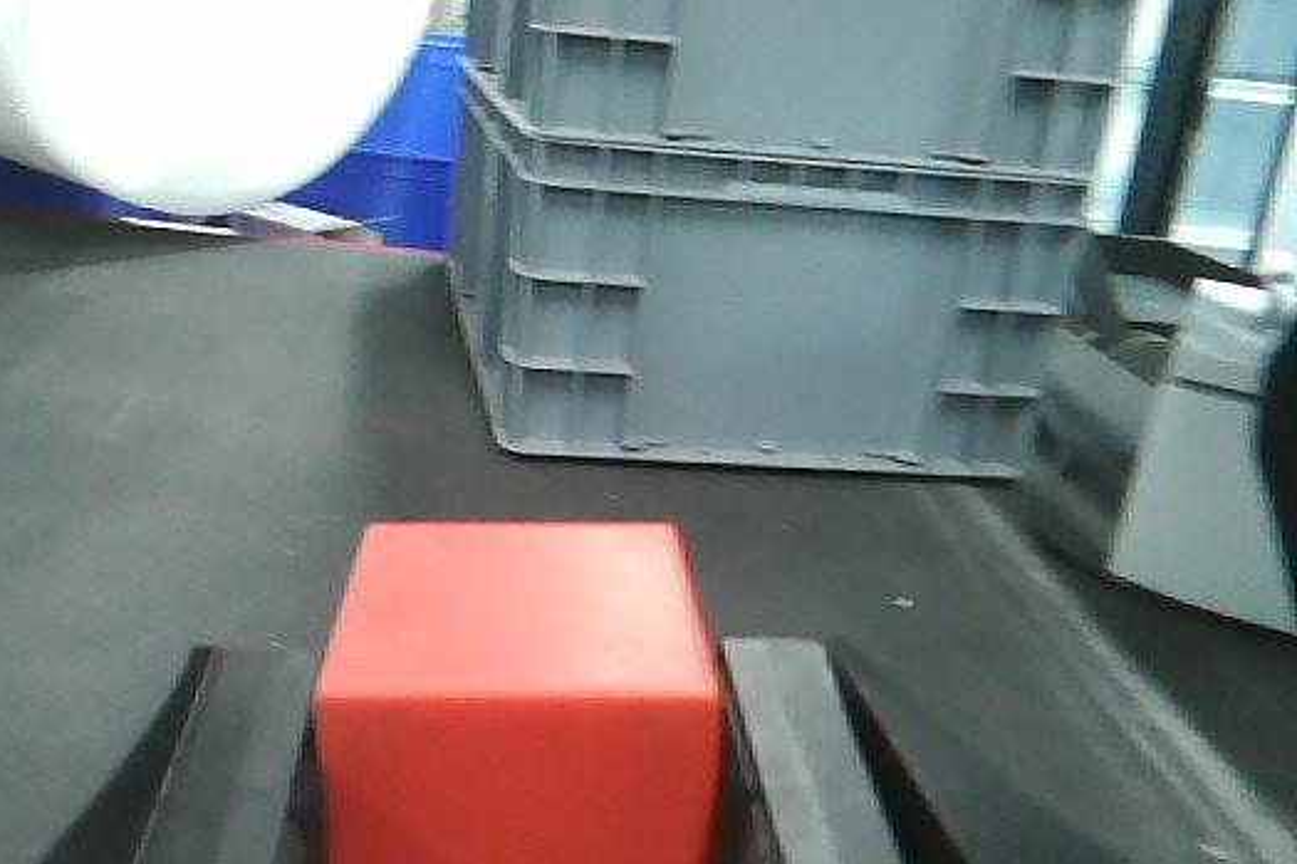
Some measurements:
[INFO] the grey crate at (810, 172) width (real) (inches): 8.6
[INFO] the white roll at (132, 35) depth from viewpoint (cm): 118.0
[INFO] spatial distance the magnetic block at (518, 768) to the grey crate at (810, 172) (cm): 76.7
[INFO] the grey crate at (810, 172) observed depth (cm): 81.7
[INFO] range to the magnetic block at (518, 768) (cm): 9.9
